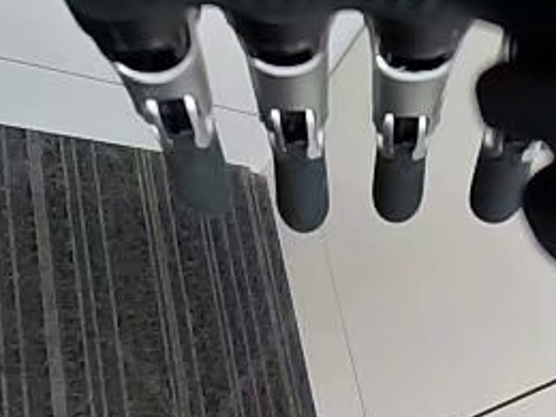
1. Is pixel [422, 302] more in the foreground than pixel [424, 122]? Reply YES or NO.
NO.
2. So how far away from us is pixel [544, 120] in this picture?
About 6.1 cm.
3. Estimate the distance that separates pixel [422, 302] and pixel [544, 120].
About 56.1 cm.
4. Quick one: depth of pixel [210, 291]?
About 75.8 cm.
